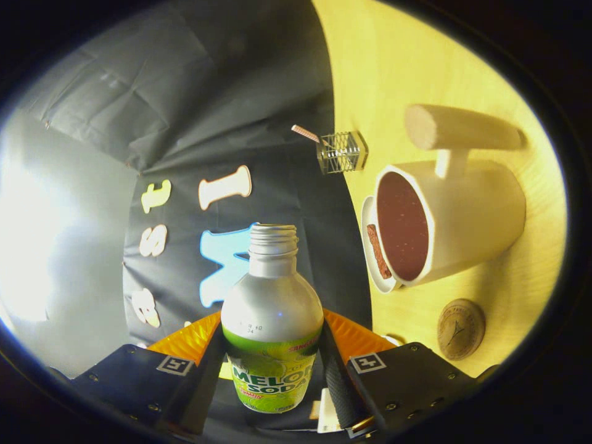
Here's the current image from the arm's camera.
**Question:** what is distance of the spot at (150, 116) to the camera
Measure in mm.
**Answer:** 706 millimetres

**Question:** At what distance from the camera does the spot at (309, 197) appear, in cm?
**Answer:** 71 centimetres

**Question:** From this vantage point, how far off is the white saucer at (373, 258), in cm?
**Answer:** 37 centimetres

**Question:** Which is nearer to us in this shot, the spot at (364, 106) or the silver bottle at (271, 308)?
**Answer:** the silver bottle at (271, 308)

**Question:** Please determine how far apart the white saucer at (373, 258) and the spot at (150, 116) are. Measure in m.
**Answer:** 1.19 metres

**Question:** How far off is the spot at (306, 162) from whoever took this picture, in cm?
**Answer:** 76 centimetres

